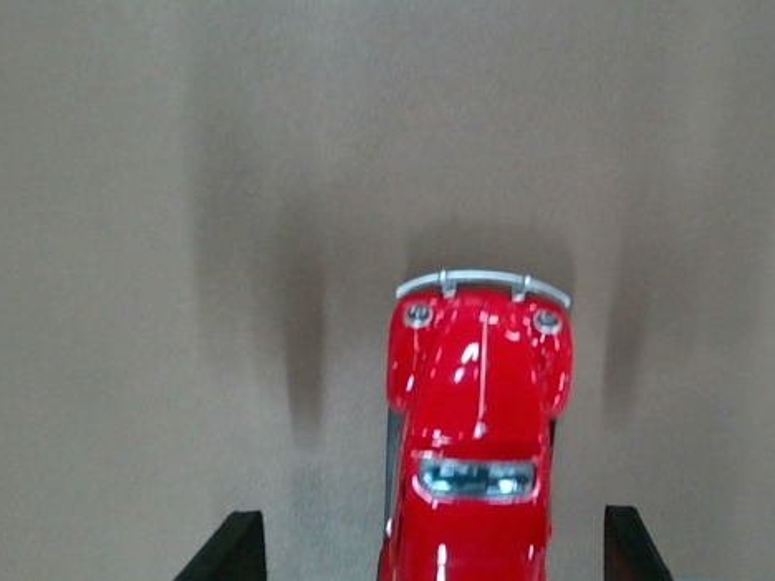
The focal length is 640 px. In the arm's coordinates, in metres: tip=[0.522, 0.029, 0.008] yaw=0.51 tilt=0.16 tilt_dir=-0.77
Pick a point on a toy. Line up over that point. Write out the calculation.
Toy: at (469, 479)
Where the gripper would land: (436, 527)
Error right in the image ≈ 0.008 m
Error up in the image ≈ 0.021 m
Image right, in the arm's axes = (cos(yaw), sin(yaw)) = (cos(0.51), sin(0.51)) = (0.873, 0.488)
Image up, in the arm's axes = (-sin(yaw), cos(yaw)) = (-0.488, 0.873)
Move = error right × image right + error up × image up = 0.008 × (0.873, 0.488) + 0.021 × (-0.488, 0.873) = (-0.003, 0.022) m
Target = tip + move = (0.522, 0.029) + (-0.003, 0.022) = (0.519, 0.051) m
Length of the move = √((-0.003)² + 0.022²) = 0.022 m
Lined up before moving (within 0.02 m)? 0.022 ≥ 0.02, so no
